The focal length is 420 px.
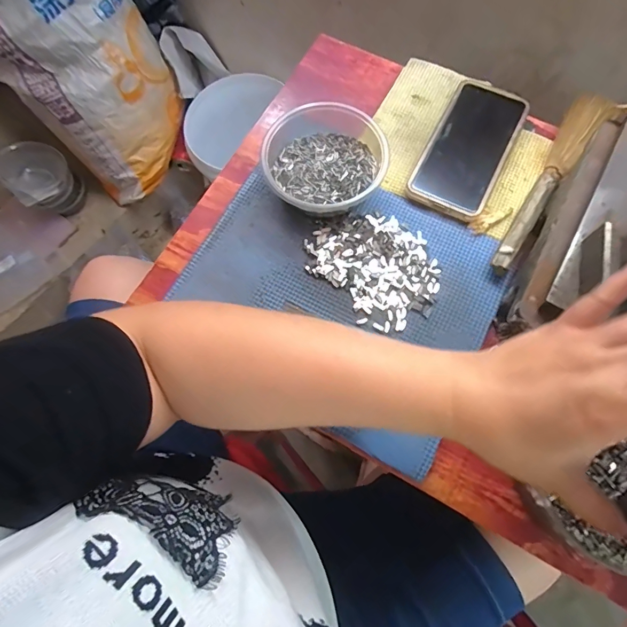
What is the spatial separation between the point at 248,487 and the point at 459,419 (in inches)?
10.02

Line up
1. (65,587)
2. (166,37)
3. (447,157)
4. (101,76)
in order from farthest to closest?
(166,37) > (101,76) > (447,157) > (65,587)

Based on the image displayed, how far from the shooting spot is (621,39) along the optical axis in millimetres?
473

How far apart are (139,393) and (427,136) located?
0.371m

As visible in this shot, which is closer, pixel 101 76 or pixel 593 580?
pixel 593 580

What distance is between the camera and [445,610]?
0.437 meters

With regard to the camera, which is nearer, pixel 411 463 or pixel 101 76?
pixel 411 463

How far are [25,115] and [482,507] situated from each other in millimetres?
1099

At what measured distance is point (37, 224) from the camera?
3.283ft

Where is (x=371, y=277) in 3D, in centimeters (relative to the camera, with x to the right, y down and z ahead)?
(5.3, -3.3, 38.4)

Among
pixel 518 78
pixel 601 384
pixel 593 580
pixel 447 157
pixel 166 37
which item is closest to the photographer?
pixel 601 384

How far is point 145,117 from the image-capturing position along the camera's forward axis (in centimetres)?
92.7

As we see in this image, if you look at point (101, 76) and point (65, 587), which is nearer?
point (65, 587)

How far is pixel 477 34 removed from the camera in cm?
59.2

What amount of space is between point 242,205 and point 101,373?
22.4 centimetres

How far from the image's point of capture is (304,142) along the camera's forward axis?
41.8 cm

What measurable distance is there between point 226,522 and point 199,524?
22mm

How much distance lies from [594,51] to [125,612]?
692mm

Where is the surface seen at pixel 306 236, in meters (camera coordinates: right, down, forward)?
(-0.007, -0.075, 0.404)

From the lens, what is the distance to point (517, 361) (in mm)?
242

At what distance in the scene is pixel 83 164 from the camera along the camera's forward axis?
0.974m

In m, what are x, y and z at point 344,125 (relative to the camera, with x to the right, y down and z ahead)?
(0.032, -0.193, 0.428)

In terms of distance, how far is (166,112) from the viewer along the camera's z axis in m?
0.948
